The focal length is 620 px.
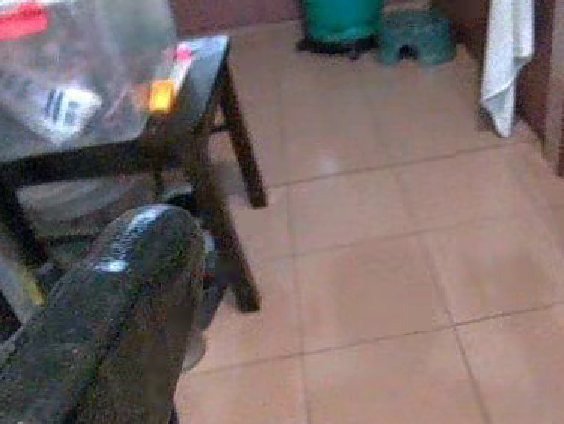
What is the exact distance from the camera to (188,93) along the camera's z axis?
1027mm

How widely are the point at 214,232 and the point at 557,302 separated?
0.615 m

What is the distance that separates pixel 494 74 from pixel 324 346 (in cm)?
77.1

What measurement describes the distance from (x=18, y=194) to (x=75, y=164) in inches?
5.49

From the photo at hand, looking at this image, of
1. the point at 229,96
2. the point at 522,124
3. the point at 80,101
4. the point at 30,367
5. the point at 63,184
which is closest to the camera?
the point at 30,367

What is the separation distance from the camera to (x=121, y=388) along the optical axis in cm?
7.1

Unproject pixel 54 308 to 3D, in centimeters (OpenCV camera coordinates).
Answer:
(-2.5, 1.1, 7.2)

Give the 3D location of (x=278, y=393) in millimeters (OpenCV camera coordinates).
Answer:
(-2, 298, 1016)

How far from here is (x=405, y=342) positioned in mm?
1042

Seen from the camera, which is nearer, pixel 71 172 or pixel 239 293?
pixel 71 172

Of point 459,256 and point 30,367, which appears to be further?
point 459,256

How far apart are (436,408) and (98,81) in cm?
69.2

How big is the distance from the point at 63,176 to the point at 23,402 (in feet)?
3.170

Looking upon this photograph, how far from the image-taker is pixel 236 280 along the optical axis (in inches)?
44.65

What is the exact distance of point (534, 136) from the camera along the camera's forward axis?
4.814 feet

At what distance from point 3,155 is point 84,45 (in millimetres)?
221

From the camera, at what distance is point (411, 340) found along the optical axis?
104.2cm

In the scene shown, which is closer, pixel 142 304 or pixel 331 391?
pixel 142 304

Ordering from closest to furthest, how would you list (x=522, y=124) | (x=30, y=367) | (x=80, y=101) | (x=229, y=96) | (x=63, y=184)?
(x=30, y=367) → (x=80, y=101) → (x=63, y=184) → (x=229, y=96) → (x=522, y=124)

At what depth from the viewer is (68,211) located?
1079mm

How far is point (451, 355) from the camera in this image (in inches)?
39.28

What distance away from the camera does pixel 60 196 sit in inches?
41.58

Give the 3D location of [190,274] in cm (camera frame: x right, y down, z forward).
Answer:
(-1.4, 1.0, 9.7)
